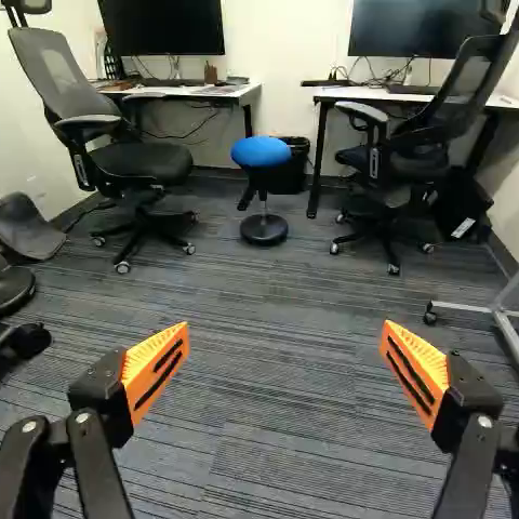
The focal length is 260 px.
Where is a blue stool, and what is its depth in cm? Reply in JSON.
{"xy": [258, 156], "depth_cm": 129.4}
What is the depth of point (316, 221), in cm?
192.0
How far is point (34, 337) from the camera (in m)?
1.054
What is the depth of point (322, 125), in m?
1.843
